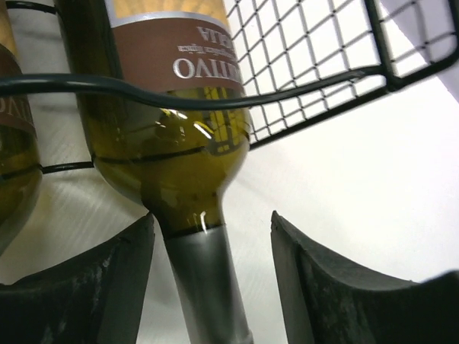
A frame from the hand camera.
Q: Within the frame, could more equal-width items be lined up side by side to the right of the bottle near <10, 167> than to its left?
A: yes
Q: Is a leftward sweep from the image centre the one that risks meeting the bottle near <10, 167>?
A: yes
